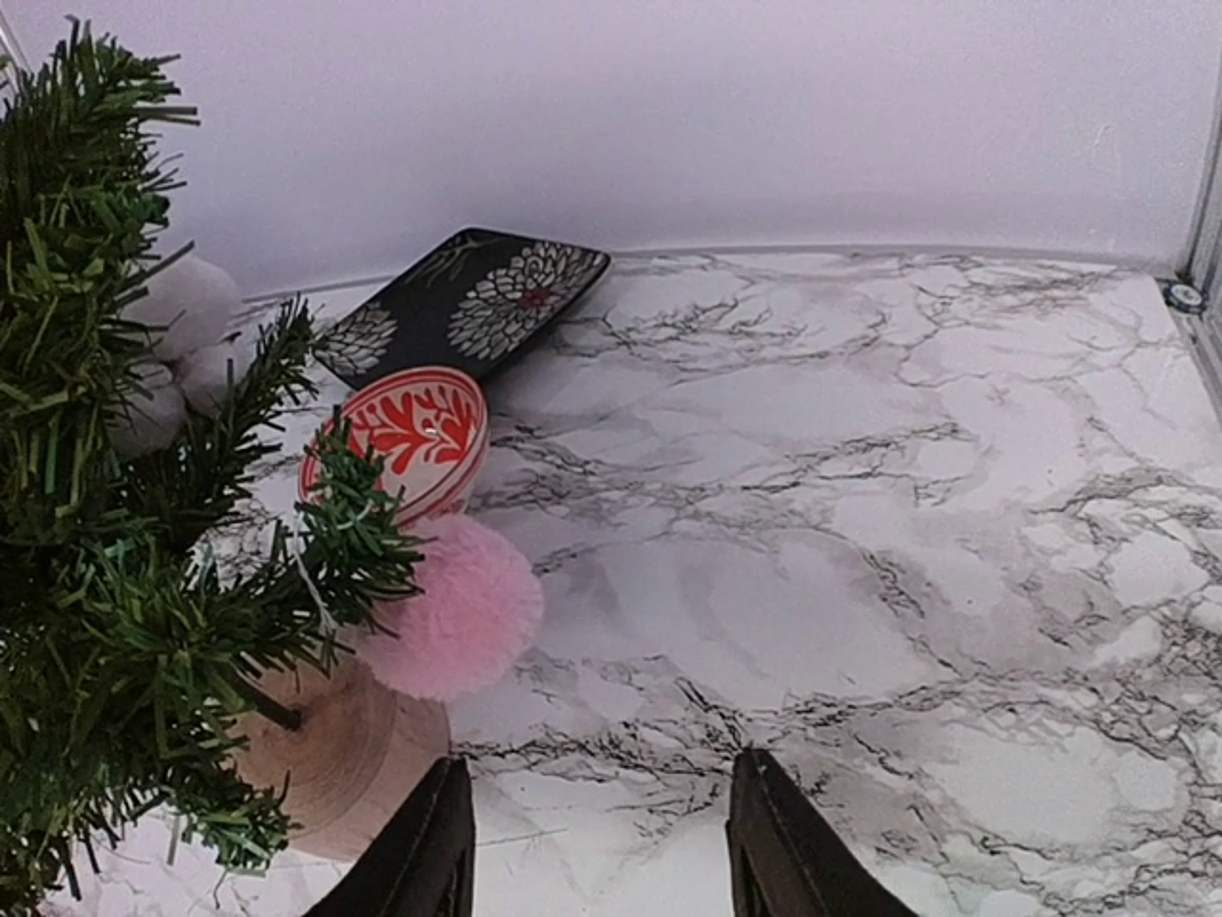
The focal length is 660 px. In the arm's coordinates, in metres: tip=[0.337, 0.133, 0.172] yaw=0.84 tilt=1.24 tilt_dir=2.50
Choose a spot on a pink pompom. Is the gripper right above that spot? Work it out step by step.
Pink pompom: at (478, 616)
Spot straight below the gripper: (707, 889)
Offset right in the picture ≈ -0.051 m
Offset up in the picture ≈ 0.070 m
Picture right, in the arm's axes = (cos(yaw), sin(yaw)) = (cos(0.84), sin(0.84)) = (0.667, 0.745)
Picture up, in the arm's axes = (-sin(yaw), cos(yaw)) = (-0.745, 0.667)
Move = offset right · picture right + offset up · picture up = -0.051 · (0.667, 0.745) + 0.070 · (-0.745, 0.667) = (-0.086, 0.009) m
Goal = tip + move = (0.337, 0.133) + (-0.086, 0.009) = (0.251, 0.142) m
Distance to move = √((-0.086)² + 0.009²) = 0.086 m
Lined up (within 0.02 m)? 0.086 ≥ 0.02, so no
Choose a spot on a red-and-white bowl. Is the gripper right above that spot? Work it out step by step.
Red-and-white bowl: at (422, 419)
Spot straight below the gripper: (707, 889)
Offset right in the picture ≈ -0.142 m
Offset up in the picture ≈ 0.260 m
Picture right, in the arm's axes = (cos(yaw), sin(yaw)) = (cos(0.84), sin(0.84)) = (0.667, 0.745)
Picture up, in the arm's axes = (-sin(yaw), cos(yaw)) = (-0.745, 0.667)
Move = offset right · picture right + offset up · picture up = -0.142 · (0.667, 0.745) + 0.260 · (-0.745, 0.667) = (-0.288, 0.068) m
Goal = tip + move = (0.337, 0.133) + (-0.288, 0.068) = (0.049, 0.201) m
Distance to move = √((-0.288)² + 0.068²) = 0.296 m
Lined up (within 0.02 m)? 0.296 ≥ 0.02, so no
